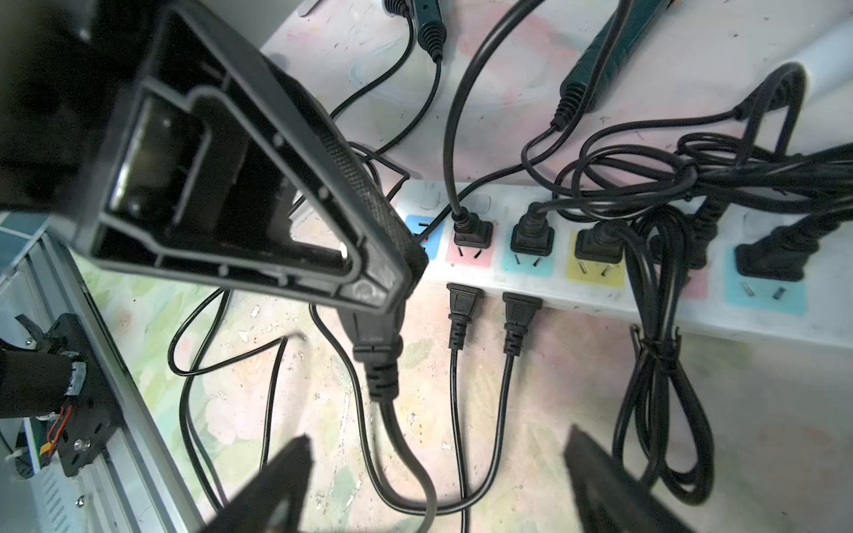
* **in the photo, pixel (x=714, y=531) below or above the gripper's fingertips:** below
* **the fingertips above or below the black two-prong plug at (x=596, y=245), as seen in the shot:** below
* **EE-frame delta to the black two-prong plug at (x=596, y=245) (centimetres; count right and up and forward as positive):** (+10.1, +2.1, +10.9)
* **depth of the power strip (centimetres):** 16.8
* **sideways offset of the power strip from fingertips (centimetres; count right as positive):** +17.0
